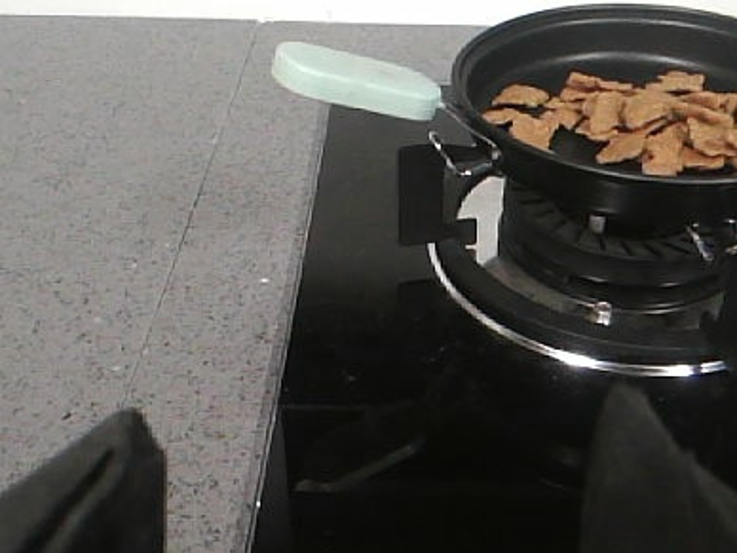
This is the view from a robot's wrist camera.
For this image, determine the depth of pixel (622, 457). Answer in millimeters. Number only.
113
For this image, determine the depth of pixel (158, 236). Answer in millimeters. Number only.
458
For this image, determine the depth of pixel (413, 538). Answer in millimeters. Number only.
312
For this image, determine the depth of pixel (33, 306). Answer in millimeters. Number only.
417
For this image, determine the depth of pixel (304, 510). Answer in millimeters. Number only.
323
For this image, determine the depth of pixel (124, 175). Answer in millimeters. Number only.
504
